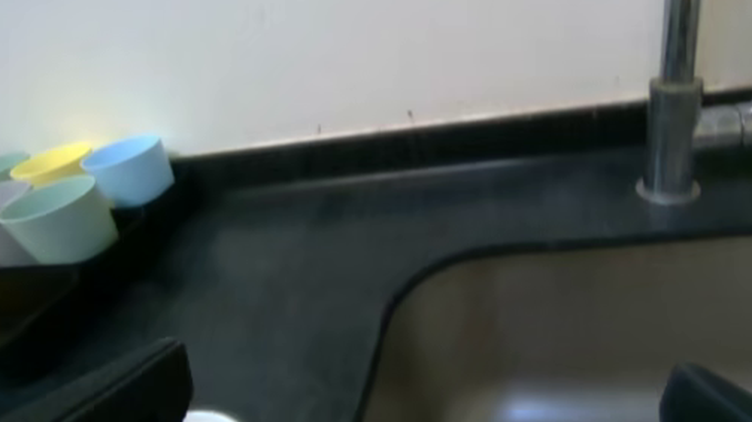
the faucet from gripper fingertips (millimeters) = 342
